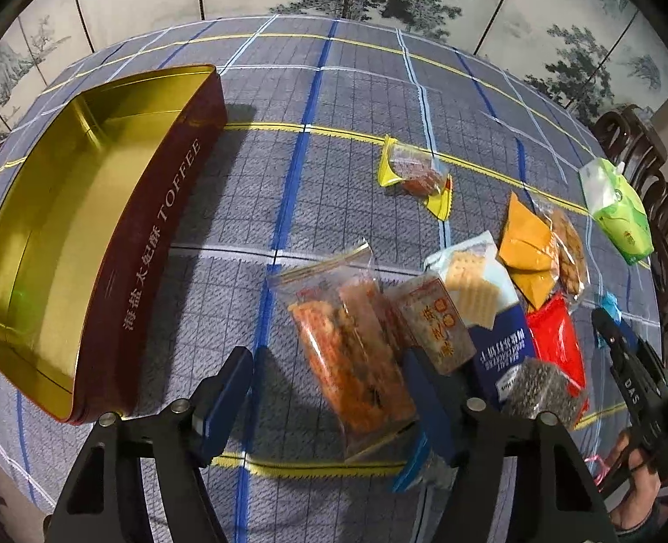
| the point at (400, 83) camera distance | 0.231 m. |
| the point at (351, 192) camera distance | 0.170 m. |
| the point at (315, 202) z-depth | 0.163 m. |
